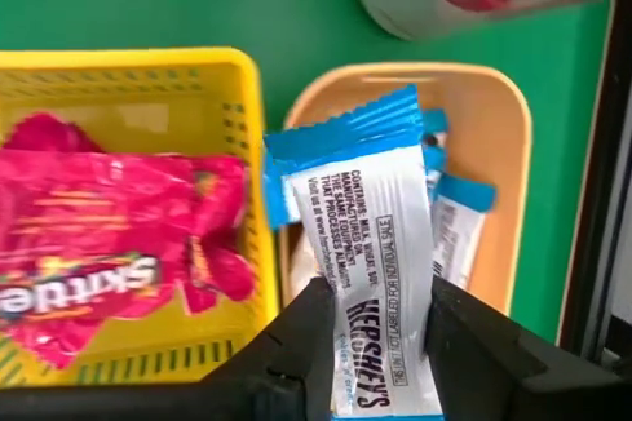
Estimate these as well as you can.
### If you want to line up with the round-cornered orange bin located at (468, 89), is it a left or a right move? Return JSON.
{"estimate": "right"}

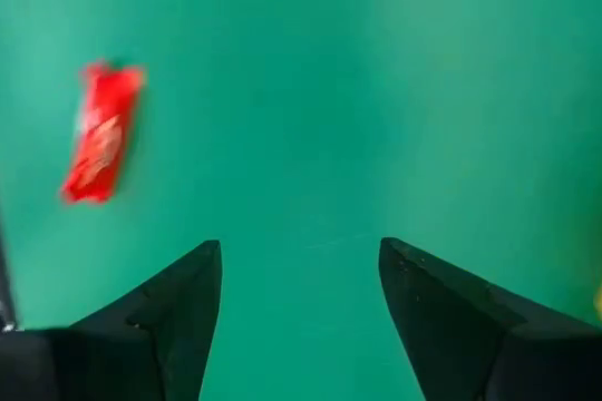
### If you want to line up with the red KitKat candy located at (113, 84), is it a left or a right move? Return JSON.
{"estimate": "left"}

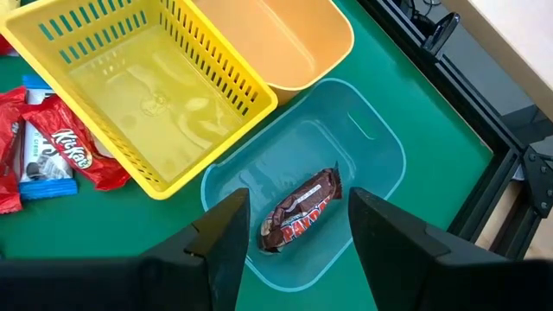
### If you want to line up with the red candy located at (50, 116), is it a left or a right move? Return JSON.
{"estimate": "left"}

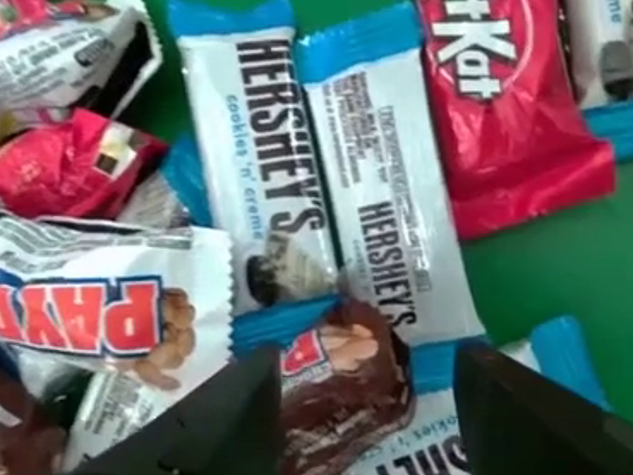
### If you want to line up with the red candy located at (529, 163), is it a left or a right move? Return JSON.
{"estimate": "right"}

